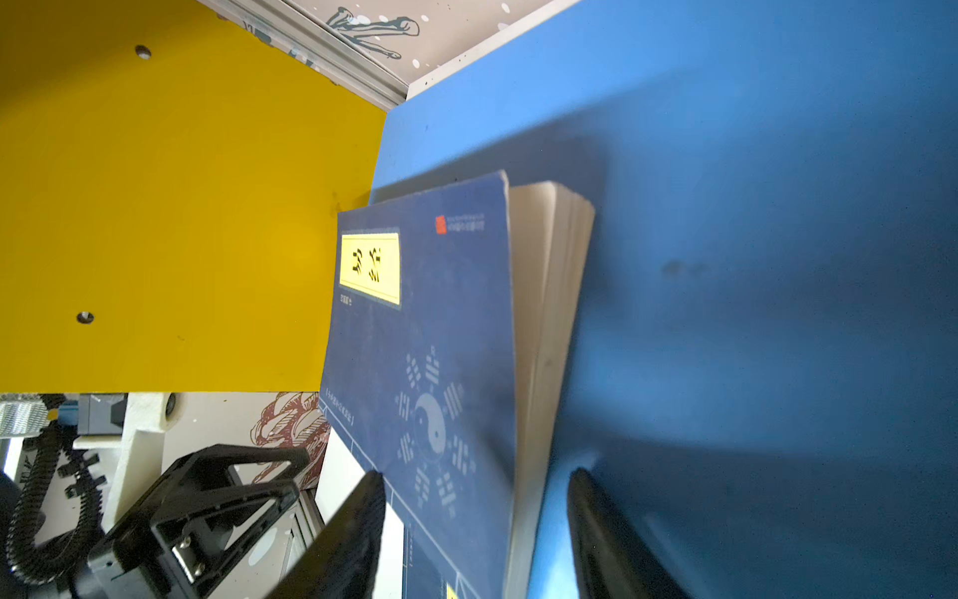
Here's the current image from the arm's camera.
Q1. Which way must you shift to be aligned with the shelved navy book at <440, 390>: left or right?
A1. From what I can see, left.

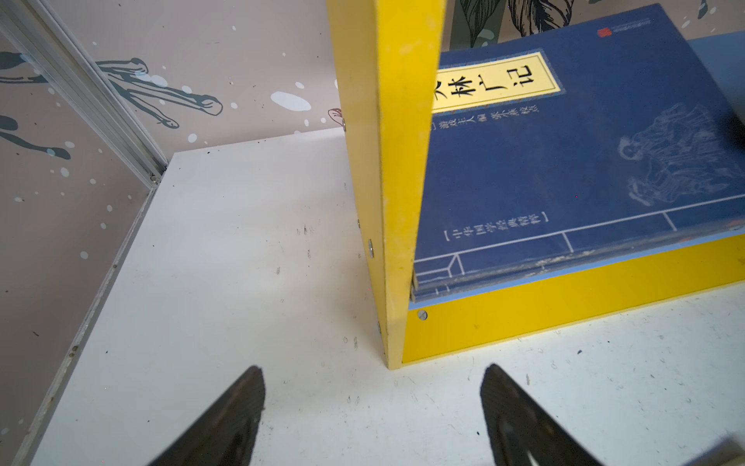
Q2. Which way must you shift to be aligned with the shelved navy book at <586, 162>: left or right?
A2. From what I can see, right.

